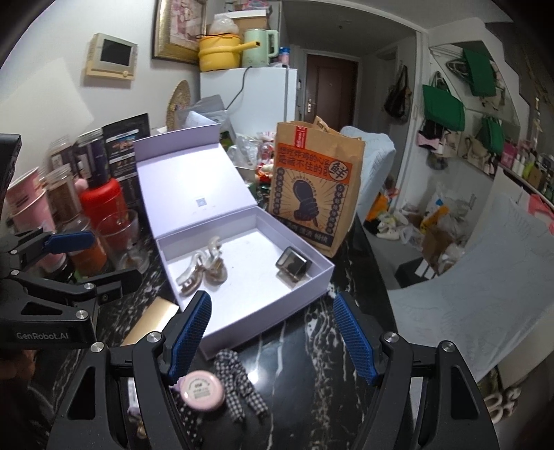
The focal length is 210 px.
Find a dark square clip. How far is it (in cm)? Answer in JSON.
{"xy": [293, 265], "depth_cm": 33.8}
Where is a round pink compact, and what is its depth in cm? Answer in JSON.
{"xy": [203, 389], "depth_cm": 17.4}
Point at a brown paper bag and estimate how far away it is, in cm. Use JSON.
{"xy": [315, 187], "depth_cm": 35.7}
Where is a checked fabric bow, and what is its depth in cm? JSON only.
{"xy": [239, 377], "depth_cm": 20.3}
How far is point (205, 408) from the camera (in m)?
0.16
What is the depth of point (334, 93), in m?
3.01
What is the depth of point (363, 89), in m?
2.67
